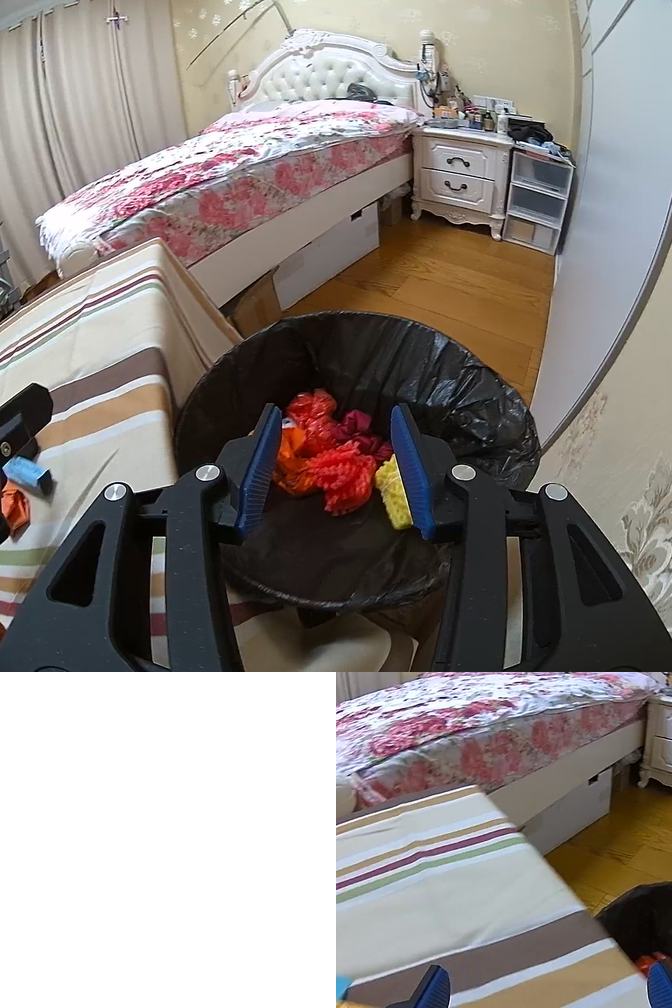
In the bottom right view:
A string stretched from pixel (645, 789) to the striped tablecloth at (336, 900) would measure 1.819 m.
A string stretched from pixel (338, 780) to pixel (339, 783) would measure 0.006 m.
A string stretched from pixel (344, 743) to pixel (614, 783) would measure 1.350 m.
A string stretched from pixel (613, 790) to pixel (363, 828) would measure 1.511 m.
